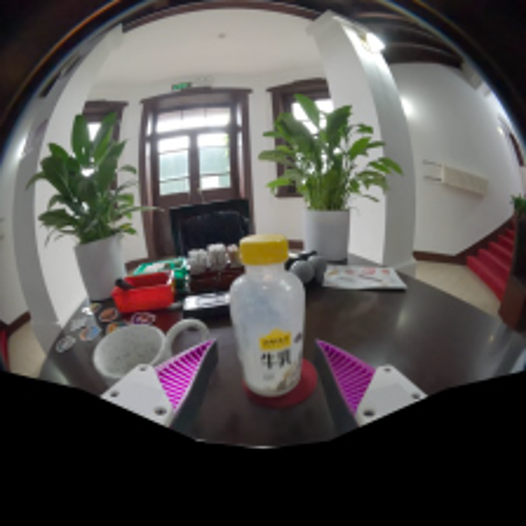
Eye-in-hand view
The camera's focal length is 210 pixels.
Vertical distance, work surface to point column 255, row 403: 0.0 cm
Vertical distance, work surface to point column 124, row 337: 6.8 cm
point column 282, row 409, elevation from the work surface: 0.0 cm
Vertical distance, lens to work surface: 20.3 cm
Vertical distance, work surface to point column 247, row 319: 11.1 cm
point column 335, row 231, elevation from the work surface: 9.9 cm
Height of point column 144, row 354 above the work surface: 3.7 cm
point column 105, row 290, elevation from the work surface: 2.5 cm
